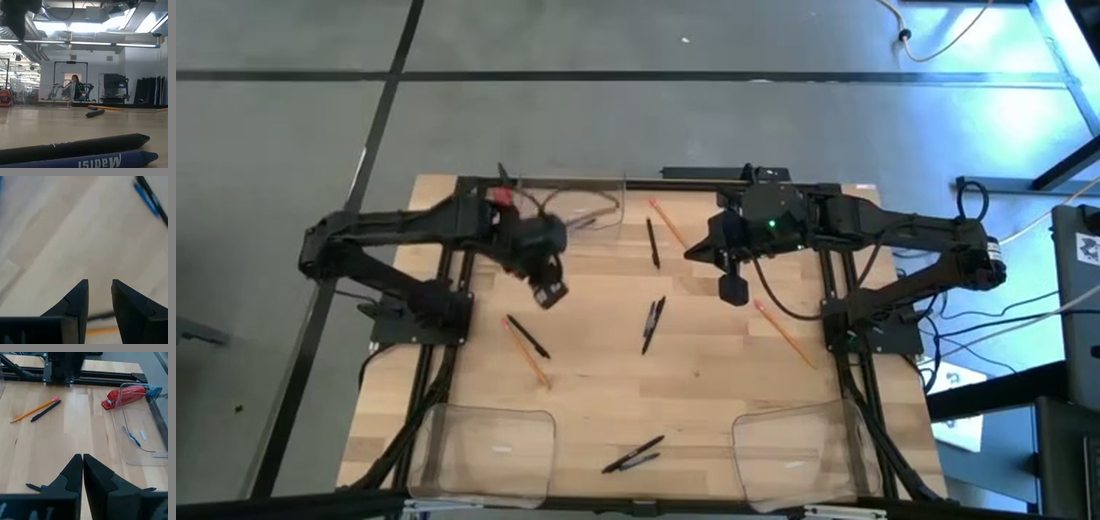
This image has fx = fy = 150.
Q: Next: depth of the blue crayon seen at [134, 438] minus depth of the black pen seen at [33, 487]. Measure in inches. Answer in JSON.
A: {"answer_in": 5.4}
Q: How much distance separates the camera from point [32, 433]? Measure in inches. Answer in JSON.
A: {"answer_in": 18.5}
Q: What's the depth of point [134, 477] in this frame? Measure in inches. Answer in JSON.
A: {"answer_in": 17.5}
Q: depth from camera for point [164, 459]
Measure in inches. Answer in JSON.
A: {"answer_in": 19.3}
Q: distance from camera to point [19, 428]? Measure in inches. Answer in JSON.
A: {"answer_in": 18.6}
Q: Compute the depth of point [140, 439] in camera coordinates. Measure in inches. Answer in JSON.
A: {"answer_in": 20.5}
Q: How far off is point [38, 412] from whoever took this picture? Measure in inches. Answer in JSON.
A: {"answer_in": 20.5}
Q: Please report the distance between the lens and point [154, 412]. Measure in inches. Answer in JSON.
A: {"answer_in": 23.3}
